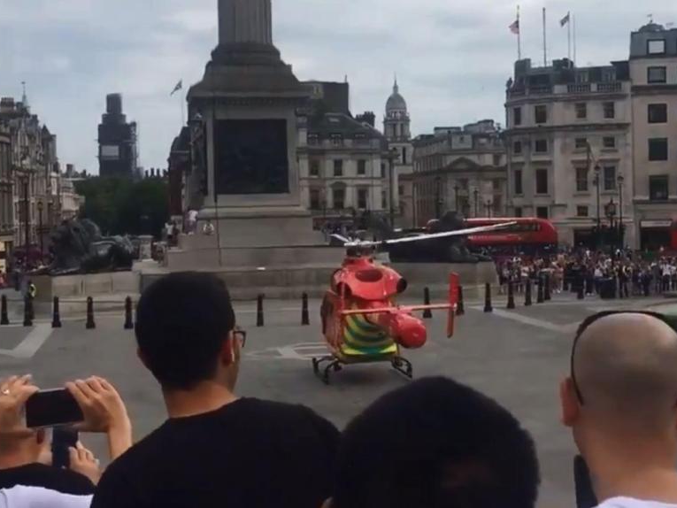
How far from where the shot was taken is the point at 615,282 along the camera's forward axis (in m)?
42.1

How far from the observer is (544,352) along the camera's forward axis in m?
22.6

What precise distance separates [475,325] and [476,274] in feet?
43.4

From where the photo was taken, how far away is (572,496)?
10.7 m

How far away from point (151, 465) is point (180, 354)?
49 centimetres

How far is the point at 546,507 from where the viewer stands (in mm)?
10310

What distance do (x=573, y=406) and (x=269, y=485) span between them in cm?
101

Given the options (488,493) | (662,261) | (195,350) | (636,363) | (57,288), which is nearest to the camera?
(488,493)

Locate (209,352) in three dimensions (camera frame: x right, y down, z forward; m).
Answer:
(-0.44, 0.34, 4.15)

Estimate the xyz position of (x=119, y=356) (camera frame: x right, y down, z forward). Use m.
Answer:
(-4.20, 1.96, 23.19)

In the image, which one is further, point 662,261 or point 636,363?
point 662,261

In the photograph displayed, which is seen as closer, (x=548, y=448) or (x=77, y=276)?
(x=548, y=448)

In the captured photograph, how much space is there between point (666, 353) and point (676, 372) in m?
0.06

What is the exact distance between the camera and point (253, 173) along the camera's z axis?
41.1 meters

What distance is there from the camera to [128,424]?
4541mm

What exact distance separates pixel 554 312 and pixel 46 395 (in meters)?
29.1

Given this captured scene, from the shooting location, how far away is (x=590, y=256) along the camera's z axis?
182 feet

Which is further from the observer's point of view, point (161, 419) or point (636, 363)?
point (161, 419)

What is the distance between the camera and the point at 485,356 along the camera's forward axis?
869 inches

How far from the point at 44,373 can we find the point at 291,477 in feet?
58.1

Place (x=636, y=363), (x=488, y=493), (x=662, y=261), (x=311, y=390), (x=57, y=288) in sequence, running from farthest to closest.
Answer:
(x=662, y=261), (x=57, y=288), (x=311, y=390), (x=636, y=363), (x=488, y=493)

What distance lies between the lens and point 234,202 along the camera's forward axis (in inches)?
1605

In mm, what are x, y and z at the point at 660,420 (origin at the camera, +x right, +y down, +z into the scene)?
(891, 461, 3311)
